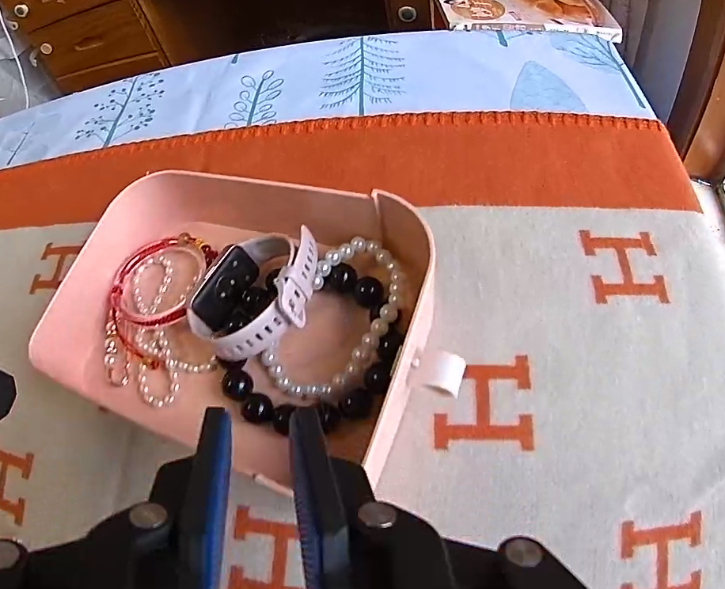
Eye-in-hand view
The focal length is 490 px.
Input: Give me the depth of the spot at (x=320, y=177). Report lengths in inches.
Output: 11 in
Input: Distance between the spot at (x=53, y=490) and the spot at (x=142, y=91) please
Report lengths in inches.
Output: 13 in
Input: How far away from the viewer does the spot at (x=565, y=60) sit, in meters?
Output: 0.32 m
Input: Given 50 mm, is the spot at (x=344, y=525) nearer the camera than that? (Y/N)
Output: N
